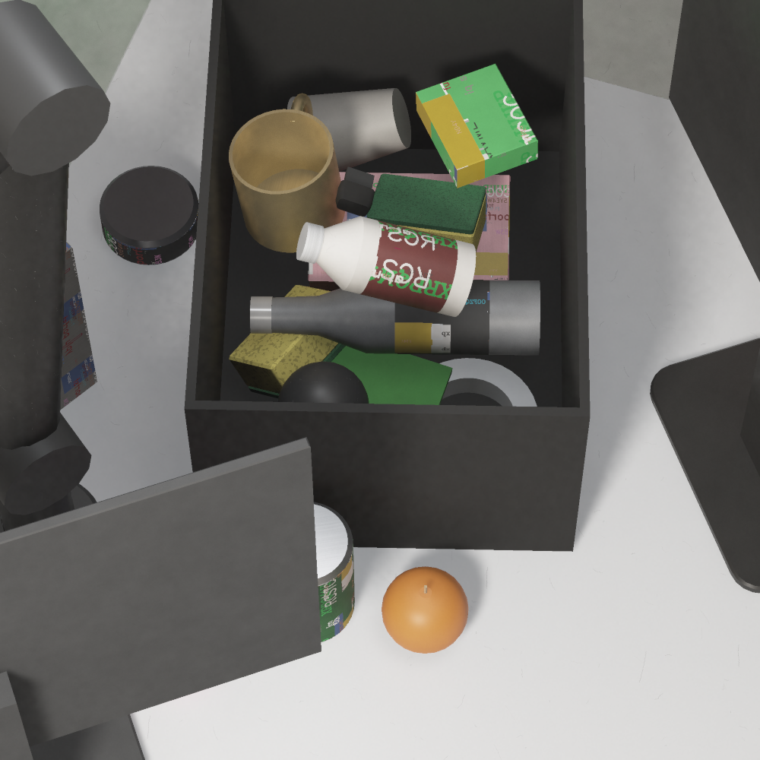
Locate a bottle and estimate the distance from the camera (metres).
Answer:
[392,263], 2.080 metres

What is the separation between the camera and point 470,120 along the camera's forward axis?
2.195 m

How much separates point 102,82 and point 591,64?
1.976 feet

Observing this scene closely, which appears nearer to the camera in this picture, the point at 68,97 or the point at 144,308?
the point at 68,97

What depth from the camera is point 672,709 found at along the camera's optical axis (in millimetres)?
2120

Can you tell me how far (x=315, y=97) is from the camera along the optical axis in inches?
89.27

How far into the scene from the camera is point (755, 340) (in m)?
2.279

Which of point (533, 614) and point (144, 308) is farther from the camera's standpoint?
point (144, 308)

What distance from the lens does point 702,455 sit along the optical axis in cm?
222.3

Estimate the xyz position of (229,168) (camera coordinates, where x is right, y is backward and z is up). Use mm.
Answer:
(-129, -2313, 181)

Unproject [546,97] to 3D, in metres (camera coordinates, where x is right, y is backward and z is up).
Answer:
(0.143, -2.319, 0.242)

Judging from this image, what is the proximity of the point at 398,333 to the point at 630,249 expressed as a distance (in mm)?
286

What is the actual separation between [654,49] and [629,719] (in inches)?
55.67

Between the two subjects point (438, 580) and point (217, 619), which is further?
point (438, 580)

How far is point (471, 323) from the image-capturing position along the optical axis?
214.5cm

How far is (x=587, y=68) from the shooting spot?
3.337 metres

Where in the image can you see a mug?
(285, 175)

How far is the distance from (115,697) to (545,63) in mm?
685

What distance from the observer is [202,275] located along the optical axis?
2.065 metres
